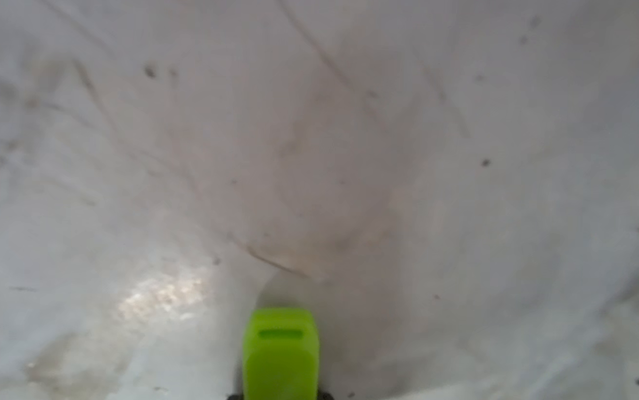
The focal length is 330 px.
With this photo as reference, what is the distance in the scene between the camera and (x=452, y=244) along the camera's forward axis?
7.9cm

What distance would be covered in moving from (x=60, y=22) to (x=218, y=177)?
3.8 centimetres

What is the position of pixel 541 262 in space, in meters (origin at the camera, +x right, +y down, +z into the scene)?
(0.051, 0.014, 0.082)

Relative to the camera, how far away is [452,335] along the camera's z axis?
8.8 cm

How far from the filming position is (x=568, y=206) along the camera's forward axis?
3.07 inches

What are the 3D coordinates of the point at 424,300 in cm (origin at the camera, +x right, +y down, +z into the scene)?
(2.6, 2.3, 8.4)

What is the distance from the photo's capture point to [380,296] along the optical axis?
8.3 centimetres

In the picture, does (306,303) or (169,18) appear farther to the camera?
(306,303)

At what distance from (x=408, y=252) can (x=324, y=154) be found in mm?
30

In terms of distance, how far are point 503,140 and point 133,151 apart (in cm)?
7.6

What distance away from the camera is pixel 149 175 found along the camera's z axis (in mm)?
68

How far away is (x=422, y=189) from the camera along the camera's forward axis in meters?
0.074

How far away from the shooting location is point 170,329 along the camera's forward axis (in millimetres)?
82

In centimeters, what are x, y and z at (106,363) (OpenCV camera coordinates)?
(-6.2, 4.4, 8.4)

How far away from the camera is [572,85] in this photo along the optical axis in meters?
0.069

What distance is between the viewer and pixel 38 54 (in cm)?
5.8

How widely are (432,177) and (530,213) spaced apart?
0.078ft

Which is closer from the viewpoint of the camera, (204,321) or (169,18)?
(169,18)

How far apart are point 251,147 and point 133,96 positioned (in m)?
0.025

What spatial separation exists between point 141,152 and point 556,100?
83 millimetres
